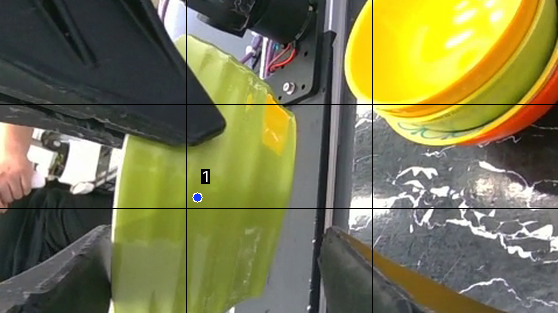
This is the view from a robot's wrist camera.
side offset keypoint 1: Left by 0.5 cm
